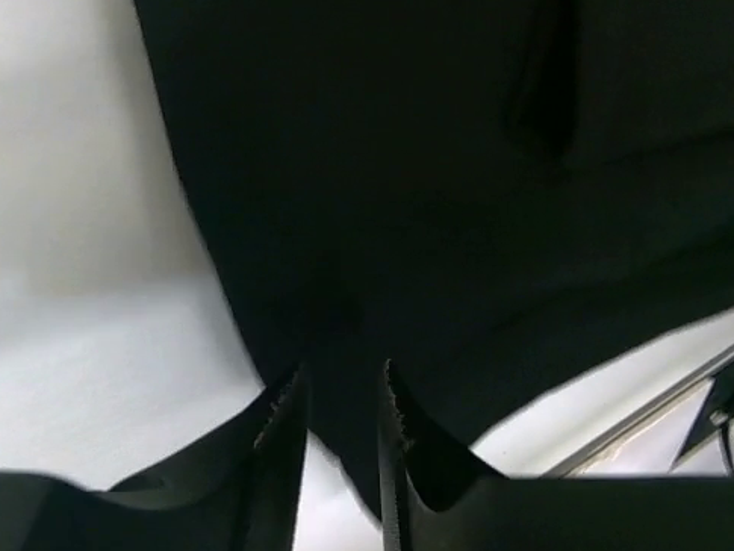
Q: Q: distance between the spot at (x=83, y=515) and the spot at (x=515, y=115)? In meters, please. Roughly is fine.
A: 0.17 m
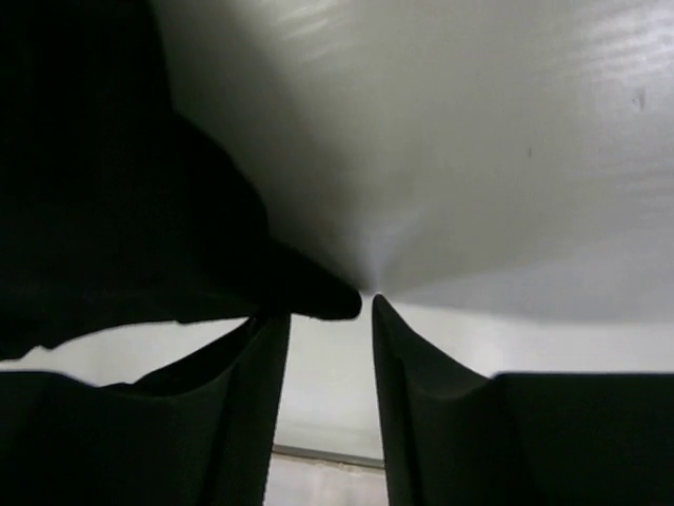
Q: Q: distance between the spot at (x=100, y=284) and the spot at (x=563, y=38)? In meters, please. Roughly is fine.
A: 0.16 m
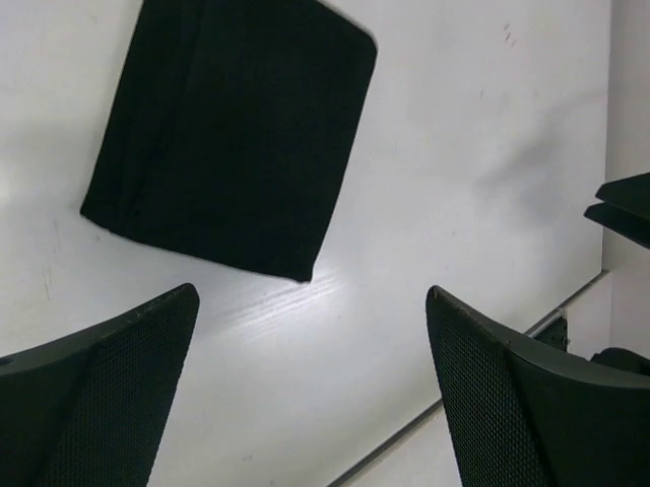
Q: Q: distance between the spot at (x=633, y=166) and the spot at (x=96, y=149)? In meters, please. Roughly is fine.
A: 0.79 m
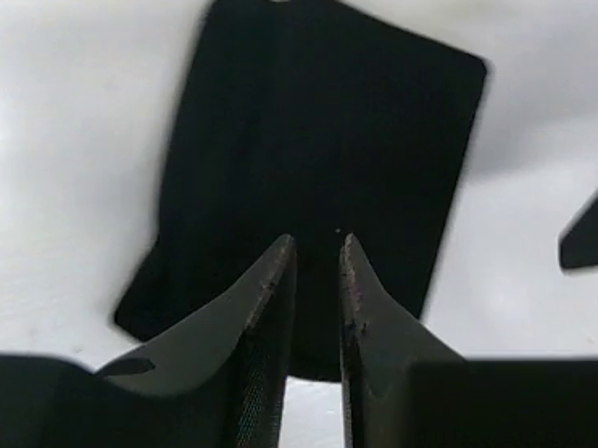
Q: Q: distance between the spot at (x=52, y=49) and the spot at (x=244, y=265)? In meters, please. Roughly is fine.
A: 0.14 m
